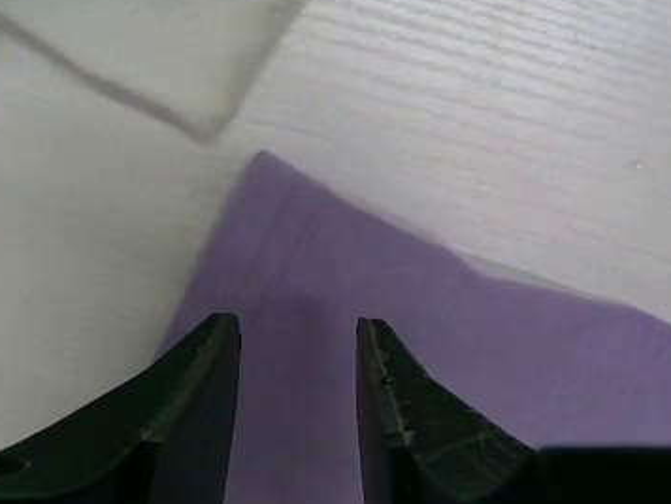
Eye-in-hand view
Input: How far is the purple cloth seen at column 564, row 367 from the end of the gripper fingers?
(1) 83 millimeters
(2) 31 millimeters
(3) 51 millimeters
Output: 1
